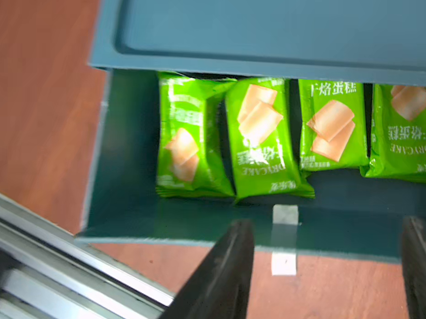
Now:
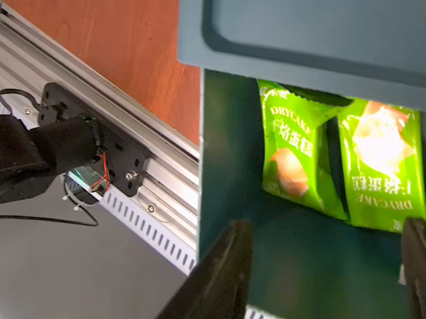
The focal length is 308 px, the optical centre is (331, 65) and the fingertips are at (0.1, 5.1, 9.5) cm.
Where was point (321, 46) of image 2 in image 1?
[206, 46]
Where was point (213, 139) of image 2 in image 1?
[114, 138]
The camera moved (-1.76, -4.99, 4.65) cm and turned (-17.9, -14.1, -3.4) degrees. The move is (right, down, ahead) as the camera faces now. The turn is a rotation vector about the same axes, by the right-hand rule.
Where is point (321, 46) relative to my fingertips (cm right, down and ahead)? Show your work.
Match in image 1: (206, 46)
Lens distortion: small
Corrected for the turn = (206, 46) rotated by (17.9, 14.1, 3.4) degrees = (287, -57)
Parallax in y = -57 - 46 = -103 px
Pixels from centre = -57 - 65 = -122 px
Depth = (focal length * move down - pixels from centre * move ahead) / parallax = (308 * (-4.99) - (-122) * 4.65) / (-103) = (-1536.92 - (-567.3)) / (-103) = -969.62 / (-103) = 9.4 cm
Right of the camera = (x - centre x) * depth / focal length = (321 - 331) * 9.4 / 308 = -0.3 cm
Down from the camera = (y - centre y) * depth / focal length = (46 - 65) * 9.4 / 308 = -0.6 cm
Offset = (right, down, depth) - fingertips = (-0.3, -0.6, 9.4) - (0.1, 5.1, 9.5) = (-0.4, -5.7, -0.1) cm
If I closed now, would that point be between the fingertips? no
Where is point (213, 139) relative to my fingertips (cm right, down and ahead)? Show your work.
Match in image 1: (114, 138)
Lens distortion: small
Corrected for the turn = (114, 138) rotated by (17.9, 14.1, 3.4) degrees = (214, 28)
Parallax in y = 28 - 139 = -111 px
Pixels from centre = 28 - 65 = -37 px
Depth = (focal length * move down - pixels from centre * move ahead) / parallax = (308 * (-4.99) - (-37) * 4.65) / (-111) = (-1536.92 - (-172.05)) / (-111) = -1364.87 / (-111) = 12.3 cm
Right of the camera: about -4.7 cm
Down from the camera: about 2.8 cm
Offset = (right, down, depth) - fingertips = (-4.7, 2.8, 12.3) - (0.1, 5.1, 9.5) = (-4.8, -2.3, 2.8) cm
If I closed now, would that point be between the fingertips? no
